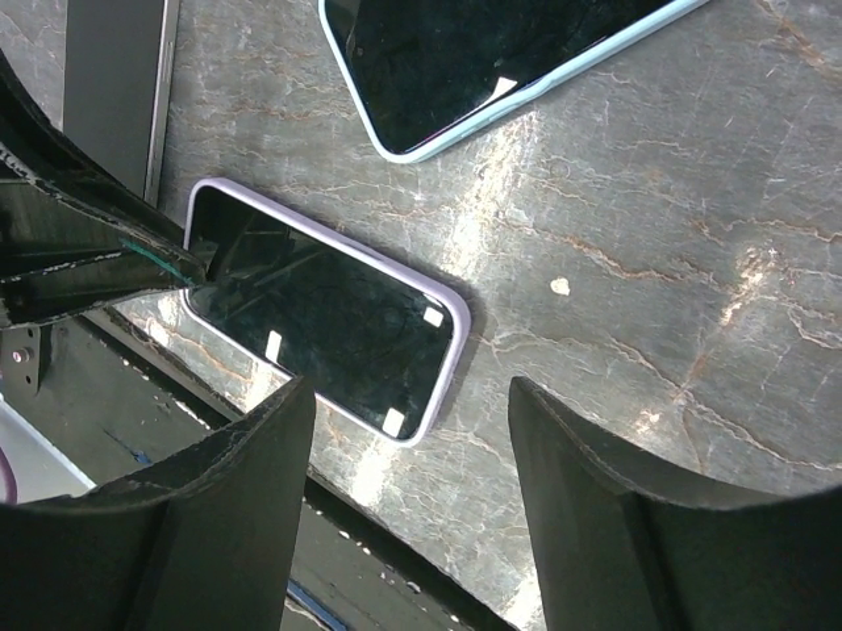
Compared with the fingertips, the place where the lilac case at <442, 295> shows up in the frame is higher.
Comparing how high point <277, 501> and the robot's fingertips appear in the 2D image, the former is lower.
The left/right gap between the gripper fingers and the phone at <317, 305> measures 4 centimeters left.
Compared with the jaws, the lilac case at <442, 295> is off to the right.
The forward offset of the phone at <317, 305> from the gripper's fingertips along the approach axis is 7 centimeters.
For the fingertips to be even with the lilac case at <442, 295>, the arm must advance 5 centimeters.
